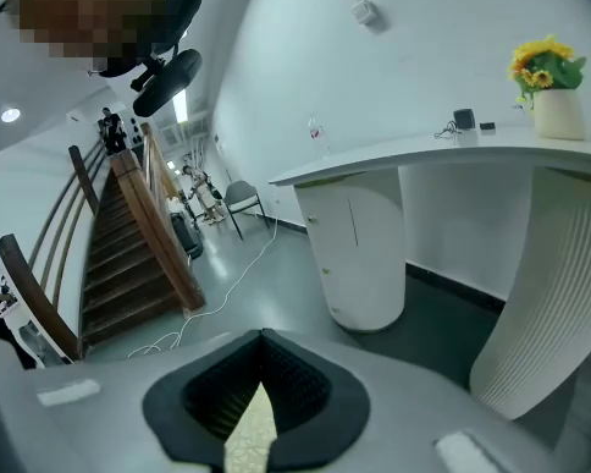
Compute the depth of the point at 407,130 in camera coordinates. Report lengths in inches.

27.9 inches

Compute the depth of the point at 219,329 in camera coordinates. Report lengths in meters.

1.069 meters

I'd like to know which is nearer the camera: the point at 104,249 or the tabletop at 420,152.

the tabletop at 420,152

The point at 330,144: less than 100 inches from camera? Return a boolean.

true

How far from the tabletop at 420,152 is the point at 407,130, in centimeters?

60.3 centimeters

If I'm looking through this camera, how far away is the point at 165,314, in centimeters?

129.7 centimeters

